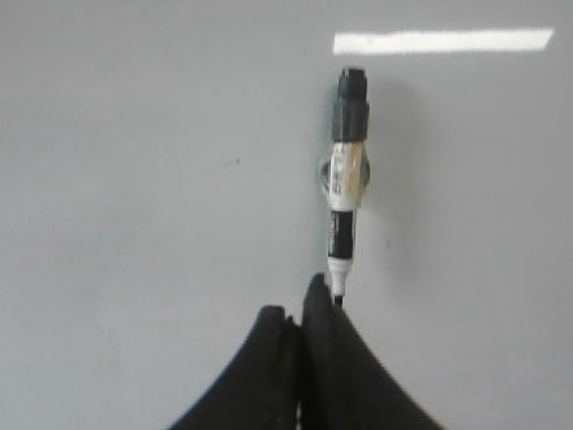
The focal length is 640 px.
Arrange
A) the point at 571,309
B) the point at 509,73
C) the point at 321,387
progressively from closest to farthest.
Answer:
the point at 321,387
the point at 509,73
the point at 571,309

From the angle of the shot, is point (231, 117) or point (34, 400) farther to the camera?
point (34, 400)

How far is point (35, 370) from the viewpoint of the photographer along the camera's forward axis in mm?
403

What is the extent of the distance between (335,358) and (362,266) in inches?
11.43

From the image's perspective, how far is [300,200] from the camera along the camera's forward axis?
37.8cm

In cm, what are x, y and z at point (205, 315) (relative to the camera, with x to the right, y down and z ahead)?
(-5.0, 6.2, 39.4)

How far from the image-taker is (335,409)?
8.6cm

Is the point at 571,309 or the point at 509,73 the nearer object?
the point at 509,73

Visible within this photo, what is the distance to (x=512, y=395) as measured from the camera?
0.401 metres

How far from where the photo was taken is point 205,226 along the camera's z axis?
38.3cm

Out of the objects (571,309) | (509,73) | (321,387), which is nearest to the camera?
(321,387)

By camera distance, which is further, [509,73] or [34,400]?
[34,400]

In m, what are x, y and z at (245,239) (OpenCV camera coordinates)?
(-0.025, 0.014, 0.384)

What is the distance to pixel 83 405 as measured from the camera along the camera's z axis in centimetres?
40.7

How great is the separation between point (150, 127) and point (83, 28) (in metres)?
0.066

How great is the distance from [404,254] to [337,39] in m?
0.132

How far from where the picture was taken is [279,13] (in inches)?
14.16

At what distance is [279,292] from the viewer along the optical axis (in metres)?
0.390

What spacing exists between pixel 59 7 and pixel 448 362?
31.1cm

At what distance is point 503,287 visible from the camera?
1.266 ft

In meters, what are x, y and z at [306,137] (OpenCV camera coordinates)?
(0.012, -0.045, 0.371)

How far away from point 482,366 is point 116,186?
0.816 feet

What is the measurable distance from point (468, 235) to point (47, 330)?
262 mm
